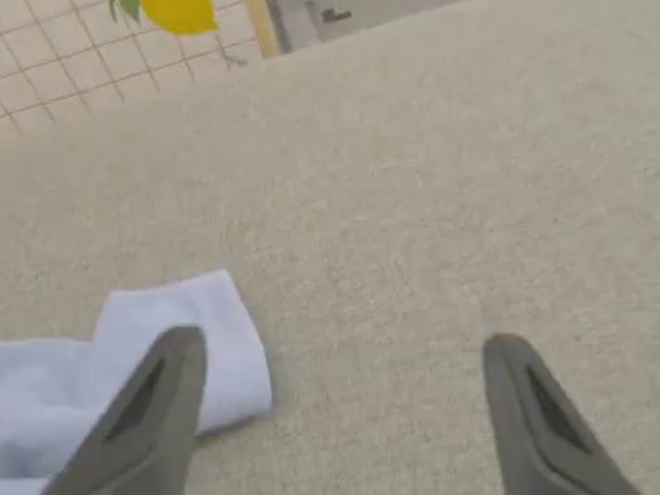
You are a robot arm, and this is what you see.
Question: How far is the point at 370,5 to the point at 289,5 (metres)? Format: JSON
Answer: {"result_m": 0.136}

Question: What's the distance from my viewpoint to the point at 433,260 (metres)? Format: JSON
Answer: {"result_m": 0.275}

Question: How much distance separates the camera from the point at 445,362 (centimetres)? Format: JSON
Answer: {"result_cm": 24.1}

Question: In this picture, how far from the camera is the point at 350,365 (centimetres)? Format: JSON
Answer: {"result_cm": 24.7}

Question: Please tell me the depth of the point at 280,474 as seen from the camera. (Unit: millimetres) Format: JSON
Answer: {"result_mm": 223}

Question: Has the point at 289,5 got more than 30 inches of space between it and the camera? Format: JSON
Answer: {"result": true}

